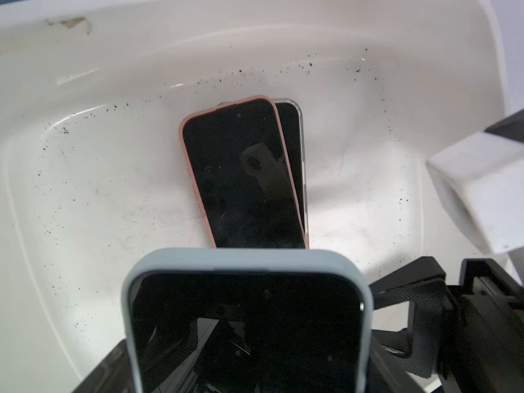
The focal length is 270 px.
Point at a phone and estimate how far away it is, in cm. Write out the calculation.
Position in the image: (231, 137)
Edges: (194, 191), (289, 169)
Size in pixels = sqrt((289 - 194)**2 + (191 - 169)**2) = 98 px
Physical size ~ 7.3 cm
Depth = focal length * physical size / size in pixels = 270 * 7.3 / 98 = 20.1 cm
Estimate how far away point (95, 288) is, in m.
0.202
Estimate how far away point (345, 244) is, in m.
0.260
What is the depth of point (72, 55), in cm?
13.5
